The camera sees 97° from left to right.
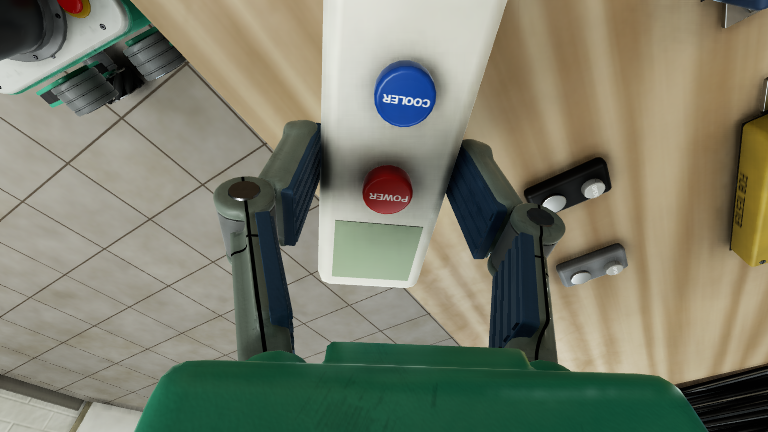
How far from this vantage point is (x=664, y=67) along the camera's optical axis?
9.97 inches

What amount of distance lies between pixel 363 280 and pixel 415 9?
0.372ft

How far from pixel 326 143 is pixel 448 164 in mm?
44

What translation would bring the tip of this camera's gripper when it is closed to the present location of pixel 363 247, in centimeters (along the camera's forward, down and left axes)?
(2.1, 3.0, 1.0)

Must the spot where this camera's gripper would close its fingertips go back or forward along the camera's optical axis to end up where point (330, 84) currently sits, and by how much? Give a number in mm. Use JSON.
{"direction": "back", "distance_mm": 23}

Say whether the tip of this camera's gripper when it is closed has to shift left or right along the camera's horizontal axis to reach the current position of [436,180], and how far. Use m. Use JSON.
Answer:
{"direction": "right", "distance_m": 0.018}

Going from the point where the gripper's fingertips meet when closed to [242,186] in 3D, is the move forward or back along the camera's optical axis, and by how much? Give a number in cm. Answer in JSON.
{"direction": "back", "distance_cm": 3.8}

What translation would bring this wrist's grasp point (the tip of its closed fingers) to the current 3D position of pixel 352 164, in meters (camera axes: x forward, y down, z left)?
(-0.006, -0.002, 0.013)

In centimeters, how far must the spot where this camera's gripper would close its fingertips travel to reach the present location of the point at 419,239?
3.5

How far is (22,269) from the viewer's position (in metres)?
1.478

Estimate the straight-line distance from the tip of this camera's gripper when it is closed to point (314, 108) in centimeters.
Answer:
16.4

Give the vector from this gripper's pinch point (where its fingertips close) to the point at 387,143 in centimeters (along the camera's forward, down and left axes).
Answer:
(-1.1, -0.8, 0.0)

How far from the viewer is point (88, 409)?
2.368 meters

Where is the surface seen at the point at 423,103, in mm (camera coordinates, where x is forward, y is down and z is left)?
(98, -32, -11)

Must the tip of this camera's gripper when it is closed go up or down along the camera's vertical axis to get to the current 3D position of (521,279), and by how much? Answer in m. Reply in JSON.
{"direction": "down", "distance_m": 0.032}

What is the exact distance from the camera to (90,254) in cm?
143.2

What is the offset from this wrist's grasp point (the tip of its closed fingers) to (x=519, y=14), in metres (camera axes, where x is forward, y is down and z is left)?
(0.101, -0.117, -0.089)

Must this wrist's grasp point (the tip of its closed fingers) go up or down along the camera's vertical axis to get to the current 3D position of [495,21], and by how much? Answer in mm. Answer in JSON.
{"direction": "up", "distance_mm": 36}

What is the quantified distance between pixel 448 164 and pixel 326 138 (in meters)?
0.044

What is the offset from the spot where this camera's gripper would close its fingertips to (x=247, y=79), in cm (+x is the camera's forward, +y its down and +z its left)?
(12.3, -8.3, 10.1)
